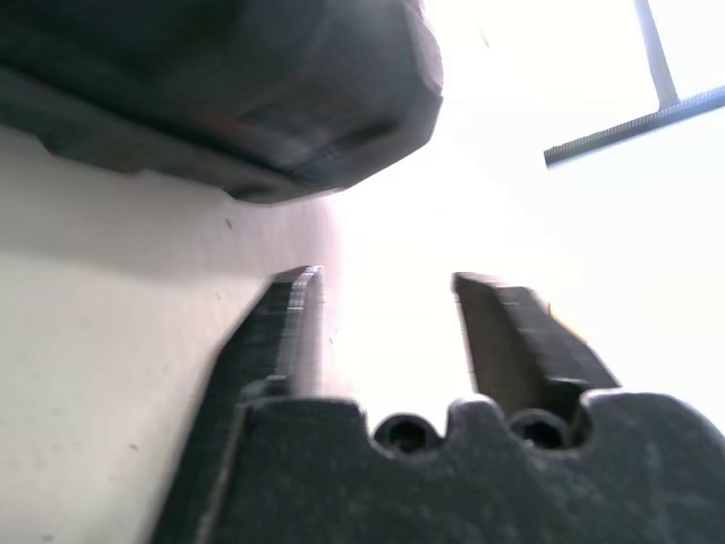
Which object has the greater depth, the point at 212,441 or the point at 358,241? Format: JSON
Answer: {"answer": "point at 358,241"}
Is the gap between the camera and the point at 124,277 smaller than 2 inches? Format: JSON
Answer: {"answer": false}
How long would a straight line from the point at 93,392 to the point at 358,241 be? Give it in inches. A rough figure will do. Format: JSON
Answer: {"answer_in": 4}
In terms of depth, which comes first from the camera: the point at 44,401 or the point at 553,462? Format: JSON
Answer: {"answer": "point at 553,462"}
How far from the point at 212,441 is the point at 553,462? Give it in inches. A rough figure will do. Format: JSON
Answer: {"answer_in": 2}
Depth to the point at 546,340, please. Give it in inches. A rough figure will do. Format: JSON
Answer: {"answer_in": 3}
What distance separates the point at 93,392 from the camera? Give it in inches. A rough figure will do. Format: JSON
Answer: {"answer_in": 3}
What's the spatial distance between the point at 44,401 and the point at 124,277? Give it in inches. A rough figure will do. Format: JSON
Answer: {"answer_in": 1}
